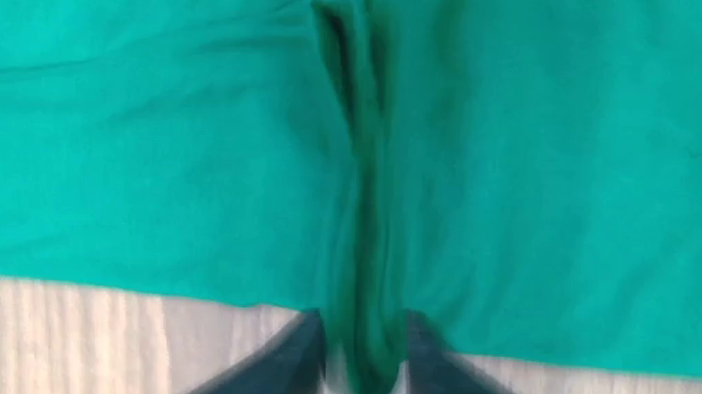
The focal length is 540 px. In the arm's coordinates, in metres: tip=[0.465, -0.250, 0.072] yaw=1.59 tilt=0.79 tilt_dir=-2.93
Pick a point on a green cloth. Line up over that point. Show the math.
Green cloth: pixel (537, 135)
Where the gripper would land: (387, 295)
Error right in the picture ≈ 0.049 m
Error up in the picture ≈ 0.053 m
Picture right, in the arm's axes = (cos(yaw), sin(yaw)) = (cos(1.59), sin(1.59)) = (-0.019, 1.000)
Picture up, in the arm's axes = (-sin(yaw), cos(yaw)) = (-1.000, -0.019)
Move = error right × picture right + error up × picture up = 0.049 × (-0.019, 1.000) + 0.053 × (-1.000, -0.019) = (-0.054, 0.048) m
Goal = tip + move = (0.465, -0.250) + (-0.054, 0.048) = (0.411, -0.202) m
Distance to move = √((-0.054)² + 0.048²) = 0.072 m
Lined up before the move (within 0.02 m)? 0.072 ≥ 0.02, so no
